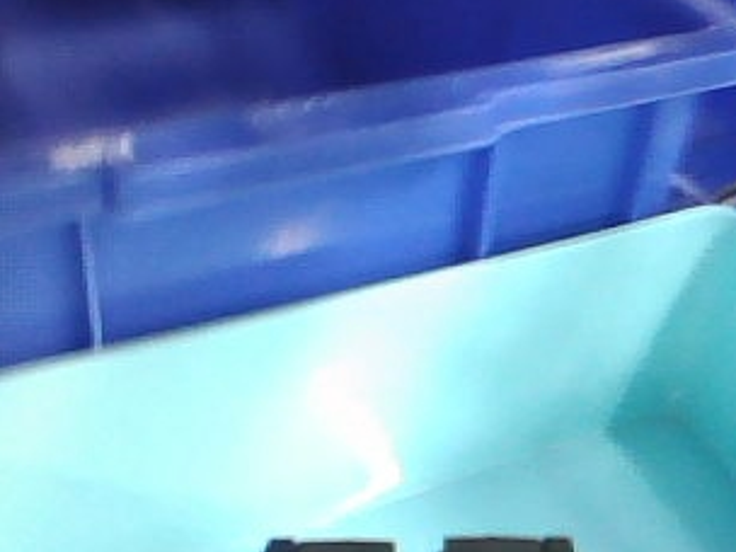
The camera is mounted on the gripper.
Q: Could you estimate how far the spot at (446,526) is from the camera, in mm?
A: 451 millimetres
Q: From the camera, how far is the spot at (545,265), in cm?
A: 43.0 centimetres
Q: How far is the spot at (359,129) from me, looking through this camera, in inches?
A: 14.7 inches
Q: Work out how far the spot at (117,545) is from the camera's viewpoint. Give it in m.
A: 0.403 metres
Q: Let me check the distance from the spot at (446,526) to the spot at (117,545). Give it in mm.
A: 124 millimetres
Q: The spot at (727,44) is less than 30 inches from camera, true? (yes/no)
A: yes
